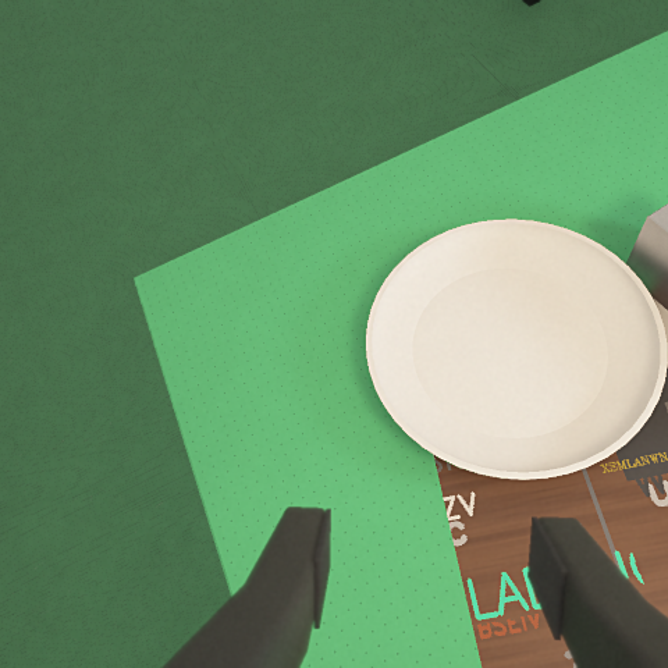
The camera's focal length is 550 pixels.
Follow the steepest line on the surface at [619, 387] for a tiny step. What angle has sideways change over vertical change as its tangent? Approximately 67°
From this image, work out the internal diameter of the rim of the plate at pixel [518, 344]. Approximately 19 centimeters
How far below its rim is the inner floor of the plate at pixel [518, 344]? Approximately 2 centimeters
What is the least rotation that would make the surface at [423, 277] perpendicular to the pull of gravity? Approximately 27°
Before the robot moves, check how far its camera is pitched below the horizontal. Approximately 59°
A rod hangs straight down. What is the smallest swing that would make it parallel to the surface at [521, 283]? Approximately 90°
